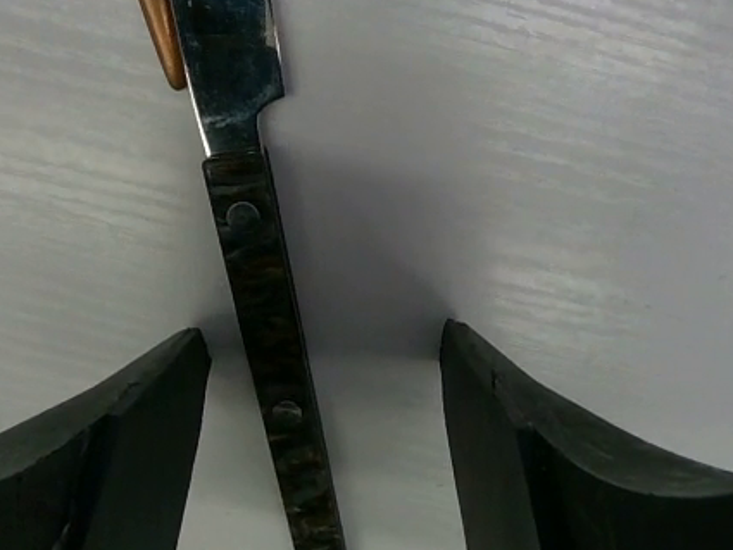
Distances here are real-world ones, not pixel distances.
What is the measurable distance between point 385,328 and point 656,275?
5.9 cm

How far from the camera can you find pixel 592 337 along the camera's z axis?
153 millimetres

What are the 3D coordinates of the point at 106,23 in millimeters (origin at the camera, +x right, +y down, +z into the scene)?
(-48, -46, 122)

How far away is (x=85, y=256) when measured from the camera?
143 millimetres

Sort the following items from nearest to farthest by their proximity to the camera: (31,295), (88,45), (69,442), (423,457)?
(69,442) < (88,45) < (31,295) < (423,457)

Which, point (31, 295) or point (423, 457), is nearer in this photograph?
point (31, 295)

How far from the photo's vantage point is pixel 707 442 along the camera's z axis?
0.17 m

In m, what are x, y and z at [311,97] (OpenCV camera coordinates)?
(-0.011, -0.034, 0.128)

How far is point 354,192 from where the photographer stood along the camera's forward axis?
5.40 inches

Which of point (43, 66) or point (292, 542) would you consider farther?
point (292, 542)

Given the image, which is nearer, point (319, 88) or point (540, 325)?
point (319, 88)

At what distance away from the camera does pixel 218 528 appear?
17.8 cm

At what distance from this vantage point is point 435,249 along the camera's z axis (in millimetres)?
143

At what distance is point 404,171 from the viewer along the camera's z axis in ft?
0.44

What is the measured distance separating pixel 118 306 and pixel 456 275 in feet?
0.24

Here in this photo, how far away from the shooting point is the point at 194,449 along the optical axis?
13.5 centimetres

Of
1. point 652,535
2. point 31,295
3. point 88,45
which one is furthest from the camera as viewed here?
point 31,295

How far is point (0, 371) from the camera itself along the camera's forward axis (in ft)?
0.51

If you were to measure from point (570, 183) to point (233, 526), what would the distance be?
0.391ft

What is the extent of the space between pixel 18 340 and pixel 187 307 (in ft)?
0.13

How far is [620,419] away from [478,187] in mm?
69

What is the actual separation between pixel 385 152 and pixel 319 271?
0.096 ft

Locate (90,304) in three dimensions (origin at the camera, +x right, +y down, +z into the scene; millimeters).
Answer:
(-61, 6, 148)
